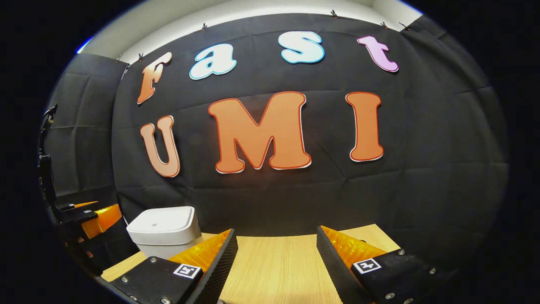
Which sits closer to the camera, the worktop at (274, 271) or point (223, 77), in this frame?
The worktop at (274, 271)
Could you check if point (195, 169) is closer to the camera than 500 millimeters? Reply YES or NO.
NO
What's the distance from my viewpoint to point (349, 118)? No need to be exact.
534 millimeters
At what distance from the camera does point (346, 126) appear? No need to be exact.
539 millimeters
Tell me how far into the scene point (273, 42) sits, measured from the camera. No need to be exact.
528 millimeters
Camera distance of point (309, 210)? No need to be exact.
593 millimeters
